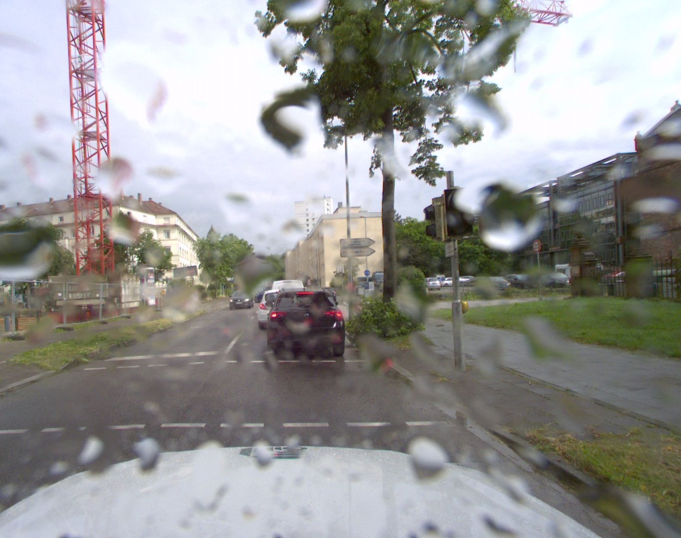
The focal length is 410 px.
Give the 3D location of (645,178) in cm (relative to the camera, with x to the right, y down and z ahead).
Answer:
(3664, -1084, 5957)

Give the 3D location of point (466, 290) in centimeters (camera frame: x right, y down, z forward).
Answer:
(1094, 202, 4036)

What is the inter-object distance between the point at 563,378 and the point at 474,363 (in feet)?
5.24

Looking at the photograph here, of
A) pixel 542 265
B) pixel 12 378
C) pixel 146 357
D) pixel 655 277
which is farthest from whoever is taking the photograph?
pixel 542 265

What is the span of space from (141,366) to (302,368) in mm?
3456

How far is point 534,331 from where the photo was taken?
1121cm

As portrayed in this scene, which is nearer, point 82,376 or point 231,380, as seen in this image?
point 82,376

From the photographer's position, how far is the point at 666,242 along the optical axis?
5675 cm

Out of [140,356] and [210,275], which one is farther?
[210,275]

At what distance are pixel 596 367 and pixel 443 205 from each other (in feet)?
10.8

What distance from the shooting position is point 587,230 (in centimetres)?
2306

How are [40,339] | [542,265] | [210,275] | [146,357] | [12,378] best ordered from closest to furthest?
[12,378] < [146,357] < [40,339] < [210,275] < [542,265]

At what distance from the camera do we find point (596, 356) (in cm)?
781

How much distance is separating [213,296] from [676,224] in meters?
60.9

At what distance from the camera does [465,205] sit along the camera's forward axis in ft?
22.9

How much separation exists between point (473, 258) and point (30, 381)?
80.9m

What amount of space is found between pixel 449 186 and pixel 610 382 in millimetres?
3504

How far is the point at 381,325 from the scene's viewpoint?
10.8 m

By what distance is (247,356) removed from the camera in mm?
8900

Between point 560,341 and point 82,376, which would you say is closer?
point 82,376

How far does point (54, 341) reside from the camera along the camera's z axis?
11.5m

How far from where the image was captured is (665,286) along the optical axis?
19226 mm

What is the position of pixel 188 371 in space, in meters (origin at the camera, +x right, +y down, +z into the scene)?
(-2.90, 1.91, 7.33)
